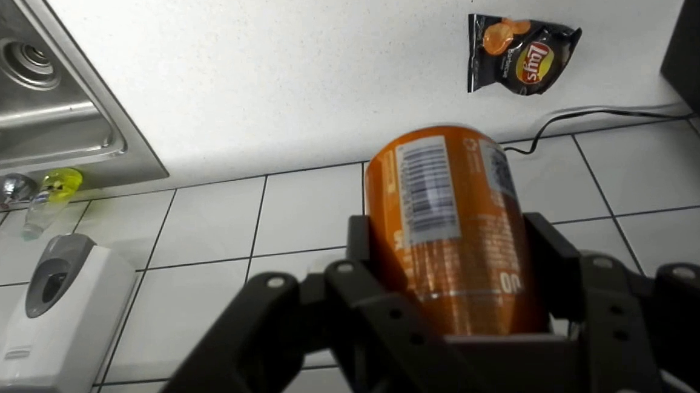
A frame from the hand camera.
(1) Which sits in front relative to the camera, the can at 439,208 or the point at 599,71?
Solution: the can at 439,208
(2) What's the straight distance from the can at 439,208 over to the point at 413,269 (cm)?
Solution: about 2.1 cm
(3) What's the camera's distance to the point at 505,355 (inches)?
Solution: about 3.6 in
